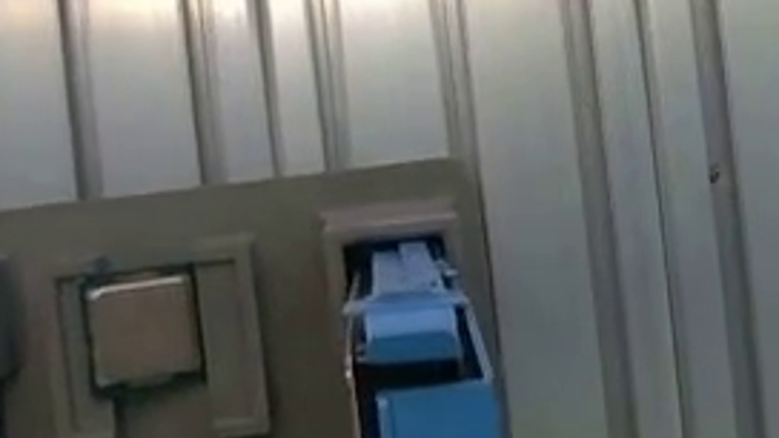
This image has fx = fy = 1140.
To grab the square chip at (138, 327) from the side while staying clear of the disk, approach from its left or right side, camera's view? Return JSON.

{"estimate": "left"}

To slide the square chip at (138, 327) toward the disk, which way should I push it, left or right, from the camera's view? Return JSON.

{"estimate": "right"}

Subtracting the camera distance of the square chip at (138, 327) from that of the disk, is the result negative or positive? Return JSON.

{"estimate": "negative"}

